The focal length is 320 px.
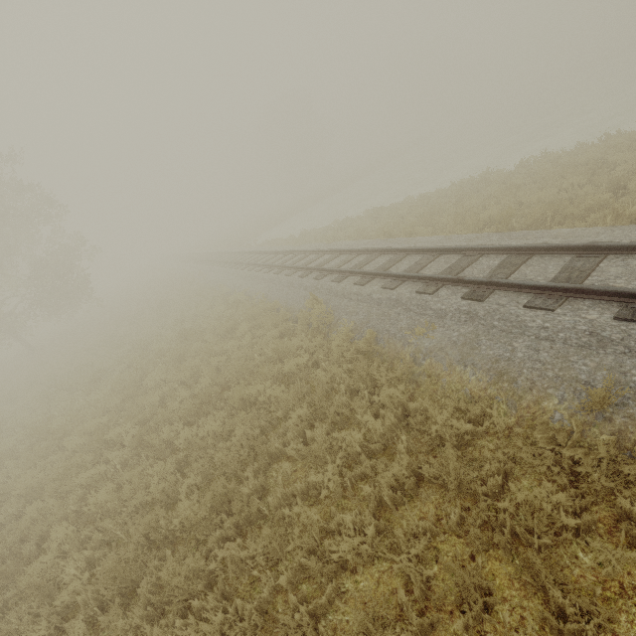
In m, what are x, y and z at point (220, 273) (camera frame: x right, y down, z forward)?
(-6.60, -2.98, 21.44)

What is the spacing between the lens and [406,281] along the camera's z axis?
838cm

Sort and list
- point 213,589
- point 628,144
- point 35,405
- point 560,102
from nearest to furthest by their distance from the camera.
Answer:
point 213,589, point 628,144, point 35,405, point 560,102

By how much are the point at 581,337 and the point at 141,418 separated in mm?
9549

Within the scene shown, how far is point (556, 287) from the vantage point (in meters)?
5.39

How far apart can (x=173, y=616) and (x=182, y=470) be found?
9.21 ft

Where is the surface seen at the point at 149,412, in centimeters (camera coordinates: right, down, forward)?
(-462, 260, 873)

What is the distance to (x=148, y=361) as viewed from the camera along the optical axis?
1174cm

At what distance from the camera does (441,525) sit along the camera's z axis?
3826mm

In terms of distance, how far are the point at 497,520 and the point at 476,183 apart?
1666 cm

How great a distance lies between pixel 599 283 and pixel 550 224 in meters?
4.57

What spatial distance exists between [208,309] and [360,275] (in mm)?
9186

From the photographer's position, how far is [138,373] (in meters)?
11.2

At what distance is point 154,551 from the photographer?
15.4 ft

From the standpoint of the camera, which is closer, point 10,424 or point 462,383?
point 462,383

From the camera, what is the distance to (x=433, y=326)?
6.30 meters

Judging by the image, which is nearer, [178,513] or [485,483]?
[485,483]

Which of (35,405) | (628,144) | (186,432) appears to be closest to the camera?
(186,432)

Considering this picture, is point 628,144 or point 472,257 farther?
point 628,144

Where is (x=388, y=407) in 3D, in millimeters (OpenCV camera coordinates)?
(1217, 1562, 5523)

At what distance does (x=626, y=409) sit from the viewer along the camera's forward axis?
363 centimetres
